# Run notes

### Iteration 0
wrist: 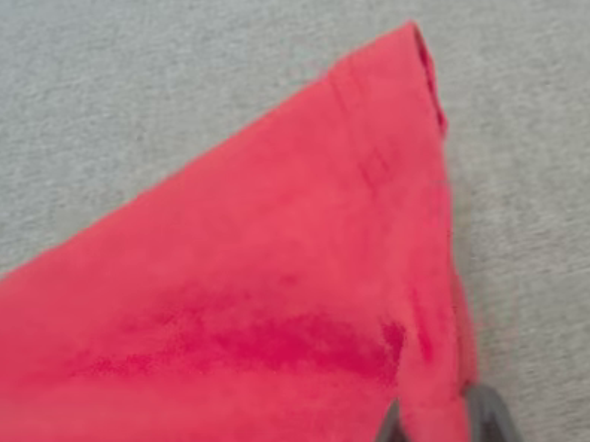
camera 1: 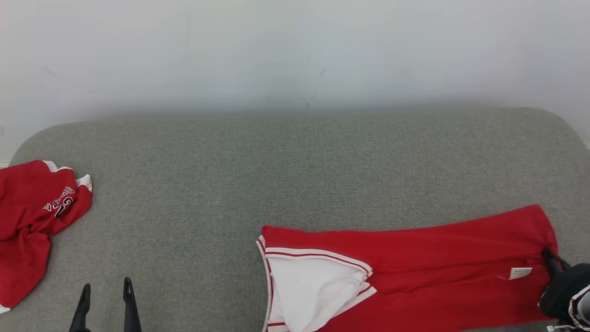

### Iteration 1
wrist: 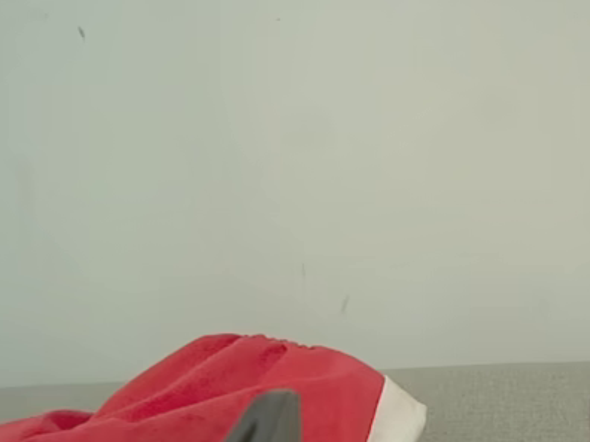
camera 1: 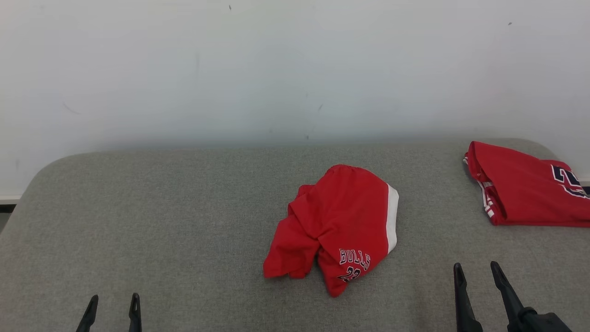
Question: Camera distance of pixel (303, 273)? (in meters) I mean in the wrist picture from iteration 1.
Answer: 0.690m.

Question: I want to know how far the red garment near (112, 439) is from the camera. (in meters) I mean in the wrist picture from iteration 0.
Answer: 0.156m.

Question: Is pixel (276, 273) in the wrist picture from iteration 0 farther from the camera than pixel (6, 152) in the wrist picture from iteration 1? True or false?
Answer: False.

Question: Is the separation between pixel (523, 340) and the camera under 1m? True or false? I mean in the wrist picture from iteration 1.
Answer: True.

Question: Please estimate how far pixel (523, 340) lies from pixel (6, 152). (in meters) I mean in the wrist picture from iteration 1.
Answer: 0.491m.

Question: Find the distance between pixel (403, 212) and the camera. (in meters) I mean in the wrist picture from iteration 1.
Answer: 0.656m.

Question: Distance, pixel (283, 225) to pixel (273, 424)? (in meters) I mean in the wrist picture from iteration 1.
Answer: 0.587m.

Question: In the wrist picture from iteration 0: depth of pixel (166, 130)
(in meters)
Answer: 0.235m.

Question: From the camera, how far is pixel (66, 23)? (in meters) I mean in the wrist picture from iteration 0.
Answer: 0.302m.

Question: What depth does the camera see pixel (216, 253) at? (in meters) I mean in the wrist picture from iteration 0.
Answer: 0.172m.

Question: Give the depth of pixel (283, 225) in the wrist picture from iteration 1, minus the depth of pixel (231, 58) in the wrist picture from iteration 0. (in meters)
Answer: 0.434m.

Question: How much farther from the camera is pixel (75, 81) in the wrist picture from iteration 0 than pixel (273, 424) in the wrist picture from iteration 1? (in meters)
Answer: 0.168m.

